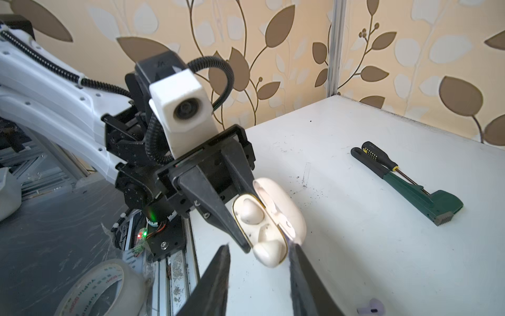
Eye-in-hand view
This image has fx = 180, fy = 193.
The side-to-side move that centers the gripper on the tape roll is 24.0 cm to the left.
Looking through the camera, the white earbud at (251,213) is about 13.4 cm away.
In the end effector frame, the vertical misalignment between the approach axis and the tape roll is 20.3 cm down.
